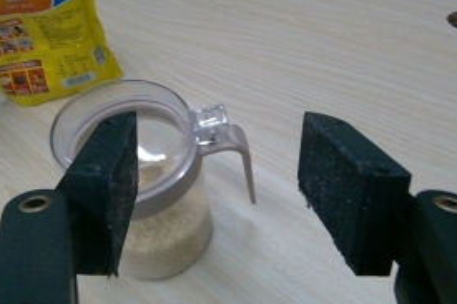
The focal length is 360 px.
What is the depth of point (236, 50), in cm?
41.4
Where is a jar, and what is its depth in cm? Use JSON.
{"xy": [183, 135], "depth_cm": 20.3}
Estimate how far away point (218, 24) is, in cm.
46.1
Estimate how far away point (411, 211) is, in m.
0.069
